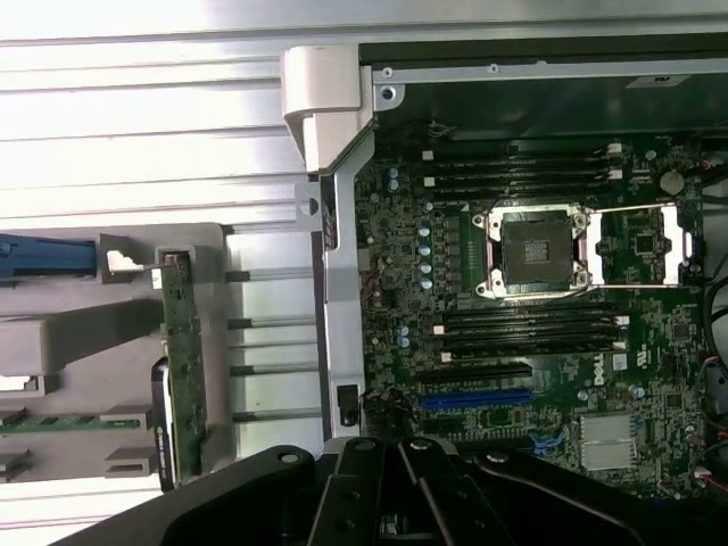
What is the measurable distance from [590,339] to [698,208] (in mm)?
141

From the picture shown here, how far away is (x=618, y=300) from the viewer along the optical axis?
1.197 ft

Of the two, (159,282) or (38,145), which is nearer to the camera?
(159,282)

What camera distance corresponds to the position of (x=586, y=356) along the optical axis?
1.201ft

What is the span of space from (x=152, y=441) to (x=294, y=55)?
321mm

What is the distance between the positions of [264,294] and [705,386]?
378mm

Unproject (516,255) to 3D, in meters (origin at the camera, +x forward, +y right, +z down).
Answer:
(0.360, 0.124, -0.018)

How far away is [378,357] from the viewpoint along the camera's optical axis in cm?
36.3

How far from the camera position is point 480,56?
8.20 inches

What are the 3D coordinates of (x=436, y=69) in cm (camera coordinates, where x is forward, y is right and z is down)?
(20.9, 3.4, -9.8)

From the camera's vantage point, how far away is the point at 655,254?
1.175 feet

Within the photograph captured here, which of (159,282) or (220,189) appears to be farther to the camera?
(220,189)

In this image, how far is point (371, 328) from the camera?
1.180 ft

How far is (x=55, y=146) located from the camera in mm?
369

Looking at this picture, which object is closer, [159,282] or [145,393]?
[159,282]

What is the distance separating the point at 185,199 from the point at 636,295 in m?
0.381

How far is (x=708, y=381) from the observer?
1.217 feet

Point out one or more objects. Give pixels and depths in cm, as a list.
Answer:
- motherboard (512, 341): 36.2 cm
